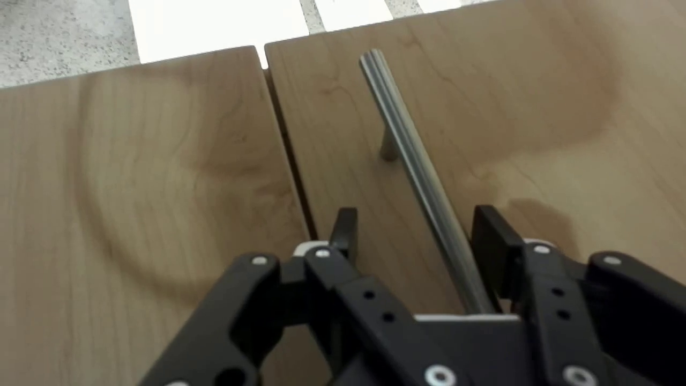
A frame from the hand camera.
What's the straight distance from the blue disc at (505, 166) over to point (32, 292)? Blue disc not visible
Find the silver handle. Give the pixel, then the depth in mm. (419, 163), 152 mm
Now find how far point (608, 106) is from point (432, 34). Around 103 mm
